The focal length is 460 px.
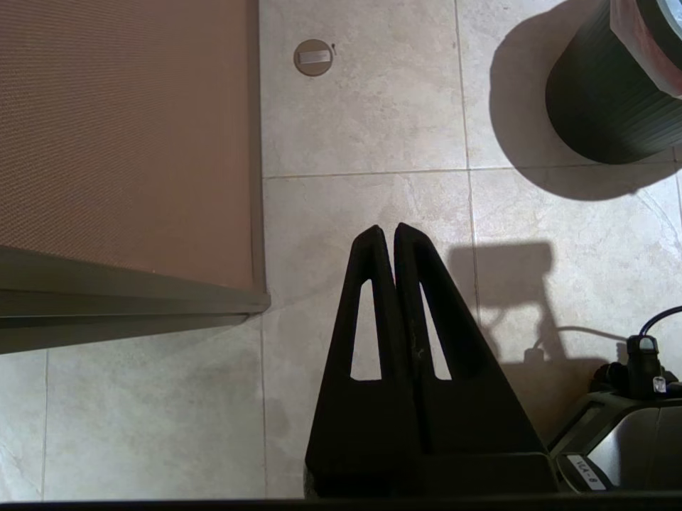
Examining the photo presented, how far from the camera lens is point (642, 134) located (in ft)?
1.85

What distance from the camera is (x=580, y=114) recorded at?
615mm

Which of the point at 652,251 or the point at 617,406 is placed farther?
the point at 652,251

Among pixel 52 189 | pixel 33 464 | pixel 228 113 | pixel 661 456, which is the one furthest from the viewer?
pixel 33 464

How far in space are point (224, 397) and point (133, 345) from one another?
150 mm

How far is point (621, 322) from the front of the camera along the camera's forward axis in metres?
0.65

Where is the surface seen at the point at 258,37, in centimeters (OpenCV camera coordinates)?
(-12.5, -32.7, 69.8)

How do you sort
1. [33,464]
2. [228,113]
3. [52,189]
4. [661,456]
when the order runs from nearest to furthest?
[52,189]
[661,456]
[228,113]
[33,464]

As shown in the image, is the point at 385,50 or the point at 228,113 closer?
the point at 228,113

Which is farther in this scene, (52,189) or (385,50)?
(385,50)

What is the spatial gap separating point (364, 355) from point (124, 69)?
465 millimetres

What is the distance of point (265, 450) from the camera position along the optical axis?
631 millimetres

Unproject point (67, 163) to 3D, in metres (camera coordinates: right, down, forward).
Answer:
(-0.141, -0.047, 0.241)

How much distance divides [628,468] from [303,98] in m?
0.59

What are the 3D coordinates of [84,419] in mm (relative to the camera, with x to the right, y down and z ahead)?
(-355, 227, 640)

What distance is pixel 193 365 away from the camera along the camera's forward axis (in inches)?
25.43

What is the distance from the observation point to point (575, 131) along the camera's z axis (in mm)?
644

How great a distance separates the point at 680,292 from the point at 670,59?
1.239 ft

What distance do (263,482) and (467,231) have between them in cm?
44.9

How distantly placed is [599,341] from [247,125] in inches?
22.27

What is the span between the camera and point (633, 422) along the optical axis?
38.5cm

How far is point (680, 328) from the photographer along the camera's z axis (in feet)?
2.11

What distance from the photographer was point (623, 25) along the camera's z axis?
0.45 metres
